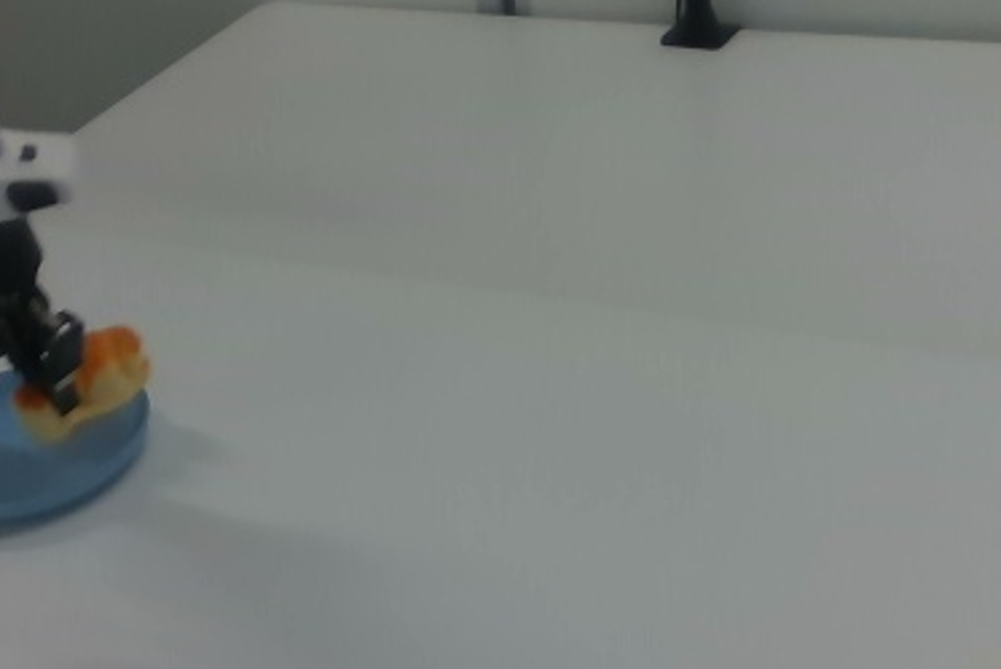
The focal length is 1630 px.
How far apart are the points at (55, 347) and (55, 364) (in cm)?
2.2
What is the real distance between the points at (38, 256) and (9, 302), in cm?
3.9
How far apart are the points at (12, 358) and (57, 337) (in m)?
0.088
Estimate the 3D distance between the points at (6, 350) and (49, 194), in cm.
16.2
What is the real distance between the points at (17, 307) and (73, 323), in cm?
4.1
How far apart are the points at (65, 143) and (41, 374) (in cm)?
18.1
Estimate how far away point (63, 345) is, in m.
1.169
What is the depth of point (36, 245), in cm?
116.9
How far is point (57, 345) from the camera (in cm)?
116.2
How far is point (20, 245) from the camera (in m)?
1.149
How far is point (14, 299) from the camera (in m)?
1.163
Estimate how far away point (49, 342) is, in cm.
116.1
